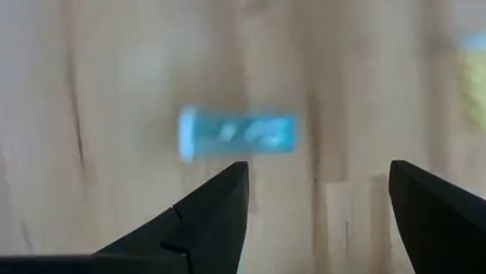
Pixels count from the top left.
Question: To pass between the yellow bottle located at (480, 90) and the blue-green bottle located at (238, 132) without going around either, which side of the yellow bottle located at (480, 90) should the fingers skim past, left or right?
Answer: left

Question: If the yellow bottle located at (480, 90) were moved to the other side of the blue-green bottle located at (238, 132), which way would it travel in the picture, left or right?
Answer: left

